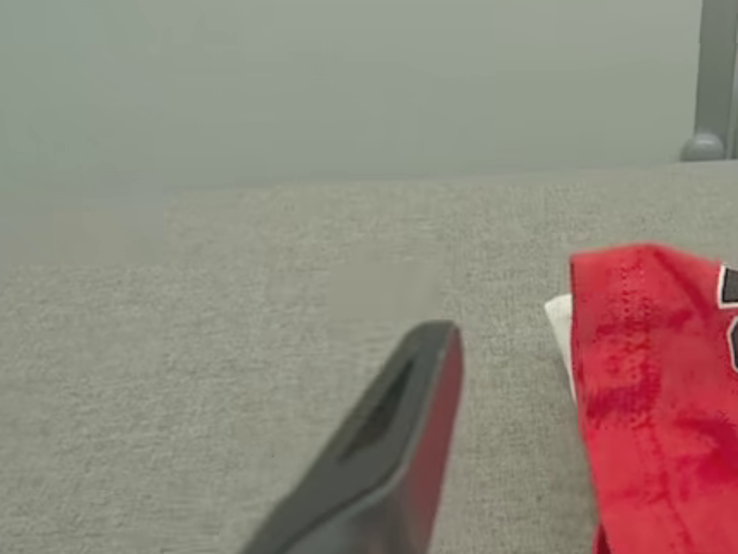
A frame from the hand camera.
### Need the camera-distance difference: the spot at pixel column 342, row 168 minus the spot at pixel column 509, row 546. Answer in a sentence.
The spot at pixel column 342, row 168 is farther by 0.53 m.

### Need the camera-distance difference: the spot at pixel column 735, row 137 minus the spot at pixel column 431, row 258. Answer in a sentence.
The spot at pixel column 735, row 137 is farther by 0.34 m.

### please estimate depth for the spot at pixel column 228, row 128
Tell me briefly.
0.75 m from the camera.

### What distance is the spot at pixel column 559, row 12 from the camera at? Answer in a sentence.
The spot at pixel column 559, row 12 sits about 0.66 m away.

